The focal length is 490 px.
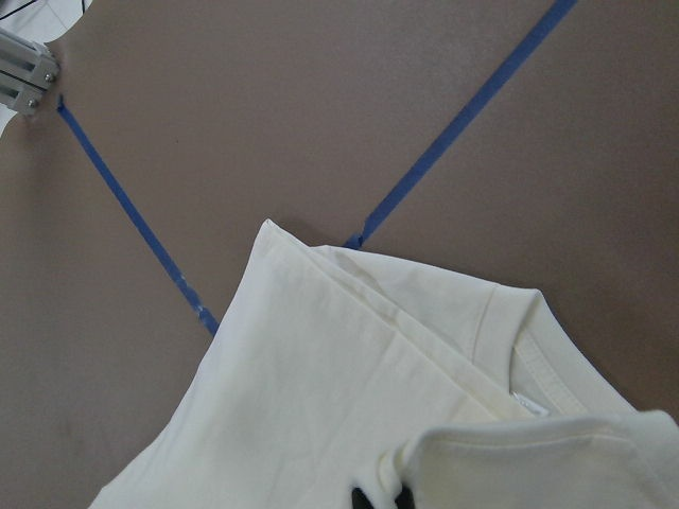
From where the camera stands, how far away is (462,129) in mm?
300

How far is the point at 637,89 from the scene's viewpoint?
25.9 centimetres

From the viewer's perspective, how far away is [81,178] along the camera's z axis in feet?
1.536

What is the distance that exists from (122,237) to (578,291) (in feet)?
1.183

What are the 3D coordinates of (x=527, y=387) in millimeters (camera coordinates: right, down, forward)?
(99, 71, 260)

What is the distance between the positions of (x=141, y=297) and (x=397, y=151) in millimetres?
244

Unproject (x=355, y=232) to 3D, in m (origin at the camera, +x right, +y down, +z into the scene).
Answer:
(0.010, -0.013, 0.323)

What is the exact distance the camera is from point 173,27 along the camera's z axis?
0.438 m

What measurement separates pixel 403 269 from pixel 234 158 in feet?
0.553

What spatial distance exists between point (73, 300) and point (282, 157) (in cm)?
24.6

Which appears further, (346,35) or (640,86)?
(346,35)

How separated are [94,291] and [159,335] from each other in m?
0.091

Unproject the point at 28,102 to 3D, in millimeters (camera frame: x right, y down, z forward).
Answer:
(-319, -154, 498)

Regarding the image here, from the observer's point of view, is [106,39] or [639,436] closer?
[639,436]

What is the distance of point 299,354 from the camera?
327mm

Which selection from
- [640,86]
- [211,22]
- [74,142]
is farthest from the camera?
[74,142]

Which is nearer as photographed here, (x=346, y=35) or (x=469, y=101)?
(x=469, y=101)

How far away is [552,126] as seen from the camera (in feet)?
0.906

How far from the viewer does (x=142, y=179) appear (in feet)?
1.403

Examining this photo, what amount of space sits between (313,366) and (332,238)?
0.086 meters

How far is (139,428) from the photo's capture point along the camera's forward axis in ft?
1.270

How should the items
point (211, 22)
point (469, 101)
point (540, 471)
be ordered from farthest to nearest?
point (211, 22) → point (469, 101) → point (540, 471)

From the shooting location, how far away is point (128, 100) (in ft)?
1.481
